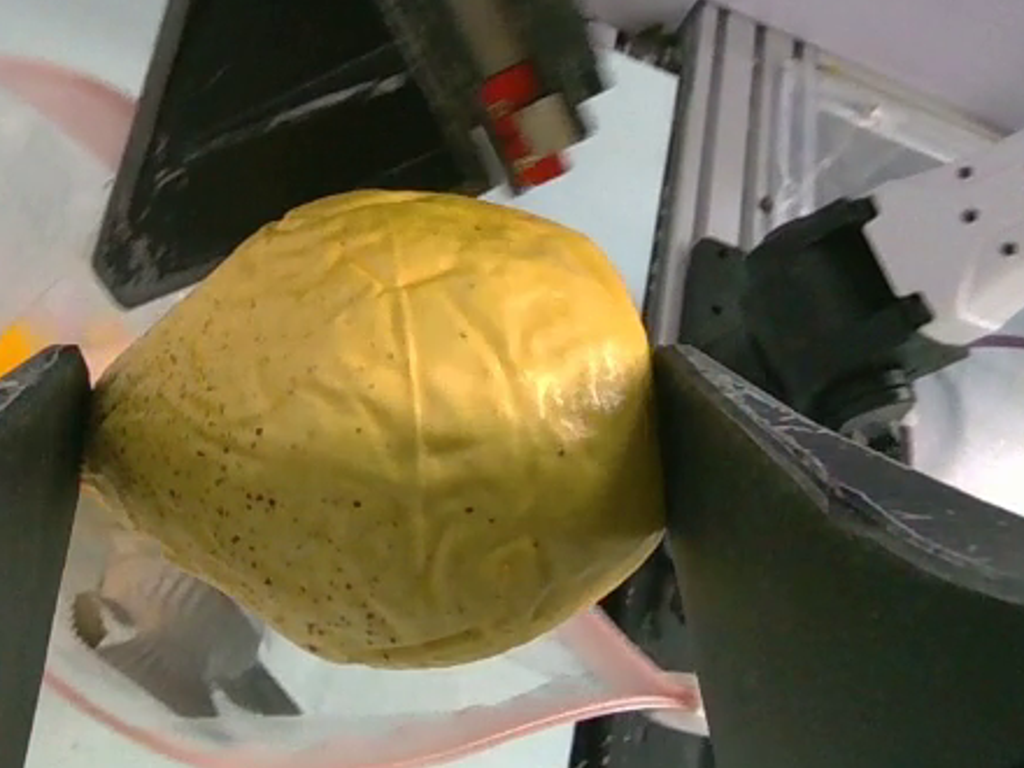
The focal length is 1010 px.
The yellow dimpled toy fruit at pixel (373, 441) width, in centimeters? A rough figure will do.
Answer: 7
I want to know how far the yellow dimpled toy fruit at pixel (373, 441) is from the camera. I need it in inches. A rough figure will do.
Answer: 5
